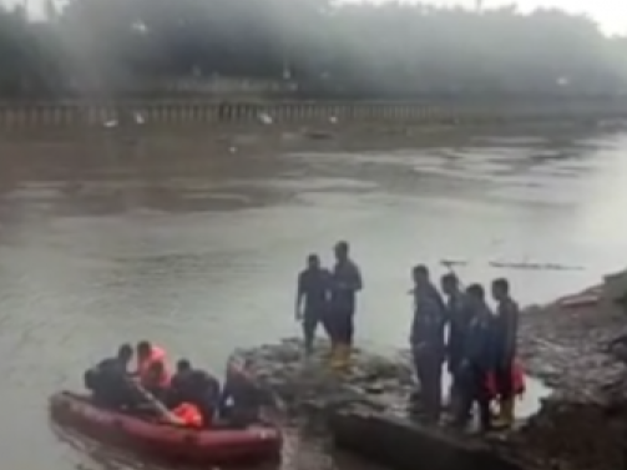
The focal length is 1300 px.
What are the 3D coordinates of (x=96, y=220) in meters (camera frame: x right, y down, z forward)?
(-3.38, -0.23, 20.14)

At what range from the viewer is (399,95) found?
4980cm

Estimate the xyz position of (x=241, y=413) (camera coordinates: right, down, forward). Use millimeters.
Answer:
(-446, 1101, 7968)

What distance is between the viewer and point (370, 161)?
34.9 m

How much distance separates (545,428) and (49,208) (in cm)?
1517

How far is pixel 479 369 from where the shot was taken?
307 inches

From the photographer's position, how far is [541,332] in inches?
477

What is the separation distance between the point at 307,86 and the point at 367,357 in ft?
122

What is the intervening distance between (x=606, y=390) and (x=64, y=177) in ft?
64.1

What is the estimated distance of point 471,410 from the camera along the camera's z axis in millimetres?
8240

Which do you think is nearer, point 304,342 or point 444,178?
point 304,342

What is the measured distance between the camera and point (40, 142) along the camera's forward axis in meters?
32.5

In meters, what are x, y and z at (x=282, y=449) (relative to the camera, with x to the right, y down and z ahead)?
(-0.19, 1.32, 7.95)

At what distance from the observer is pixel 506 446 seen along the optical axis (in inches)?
280

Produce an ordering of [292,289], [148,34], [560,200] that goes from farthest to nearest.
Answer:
[148,34] → [560,200] → [292,289]

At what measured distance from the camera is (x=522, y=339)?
11.7 m

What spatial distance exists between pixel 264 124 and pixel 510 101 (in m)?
15.5

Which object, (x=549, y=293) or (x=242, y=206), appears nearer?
(x=549, y=293)

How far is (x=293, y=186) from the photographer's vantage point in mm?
27351

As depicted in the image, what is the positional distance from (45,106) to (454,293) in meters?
27.3

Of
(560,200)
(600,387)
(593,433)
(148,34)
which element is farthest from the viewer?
(148,34)

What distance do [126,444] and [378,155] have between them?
29920mm

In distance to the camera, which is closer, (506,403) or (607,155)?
(506,403)
